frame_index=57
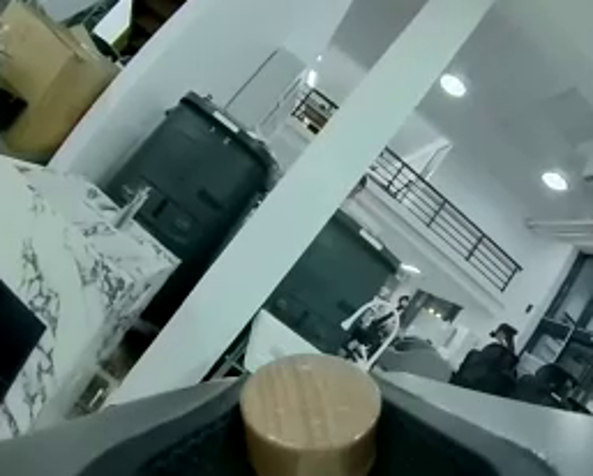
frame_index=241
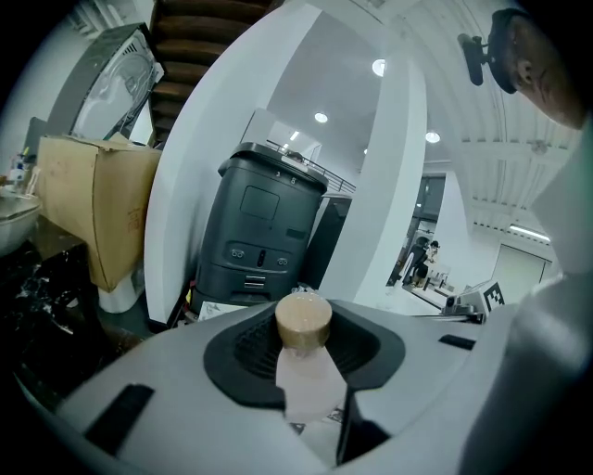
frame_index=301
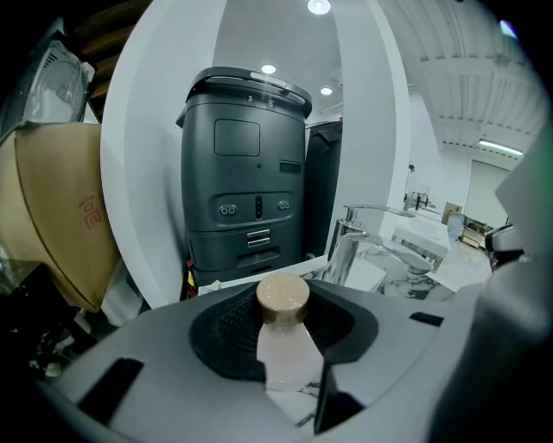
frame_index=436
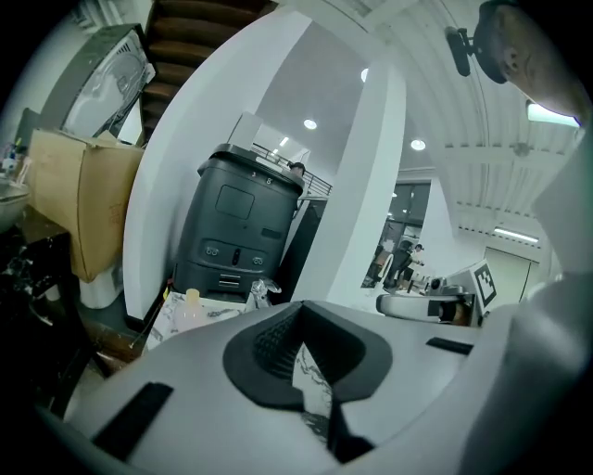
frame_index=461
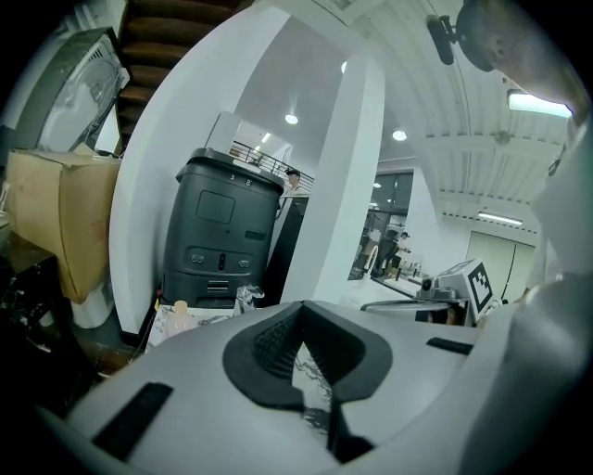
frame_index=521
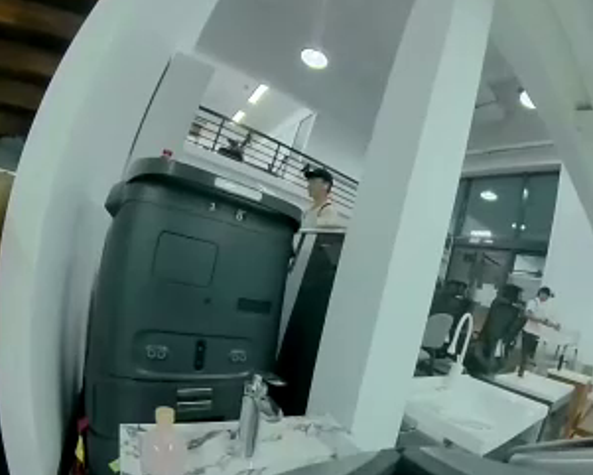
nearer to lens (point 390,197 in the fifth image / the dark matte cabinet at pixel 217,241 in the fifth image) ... dark matte cabinet at pixel 217,241 in the fifth image
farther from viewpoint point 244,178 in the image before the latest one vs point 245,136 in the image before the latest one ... point 245,136 in the image before the latest one
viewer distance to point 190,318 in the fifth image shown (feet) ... 1.0
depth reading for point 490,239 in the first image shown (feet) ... 23.6
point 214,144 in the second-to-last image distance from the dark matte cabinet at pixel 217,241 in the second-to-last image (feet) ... 4.5
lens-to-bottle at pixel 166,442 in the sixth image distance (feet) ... 1.4
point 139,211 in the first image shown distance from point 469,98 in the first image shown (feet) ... 19.2
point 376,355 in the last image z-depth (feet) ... 2.3
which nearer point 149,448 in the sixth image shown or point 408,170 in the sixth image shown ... point 149,448 in the sixth image shown
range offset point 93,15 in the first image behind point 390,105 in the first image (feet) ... 1.9
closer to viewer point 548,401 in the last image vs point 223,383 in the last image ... point 223,383 in the last image
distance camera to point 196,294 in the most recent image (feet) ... 2.7
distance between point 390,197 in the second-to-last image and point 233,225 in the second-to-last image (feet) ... 20.4
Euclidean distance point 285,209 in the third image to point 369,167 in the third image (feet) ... 1.2
